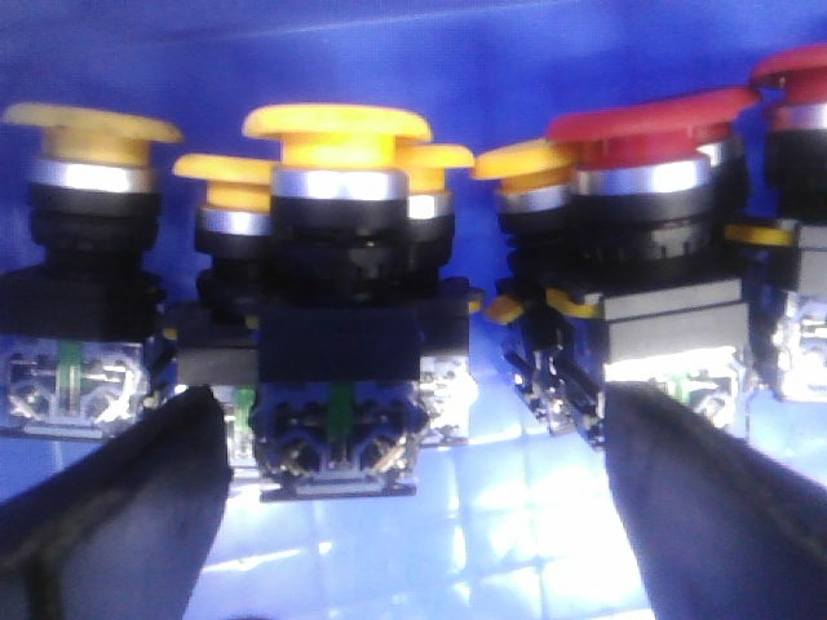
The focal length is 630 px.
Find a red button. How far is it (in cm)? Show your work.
Location: (653, 132)
Opposite edges: (650, 102), (660, 162)
Size in the image = sqrt((660 - 650)^2 + (162 - 102)^2) = 61 px
Physical size: about 1.2 cm
Distance = focal length * physical size / size in the image = 630 * 1.2 / 61 = 12.4 cm
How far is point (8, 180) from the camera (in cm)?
16.2
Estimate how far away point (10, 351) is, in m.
0.146
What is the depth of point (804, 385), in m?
0.141
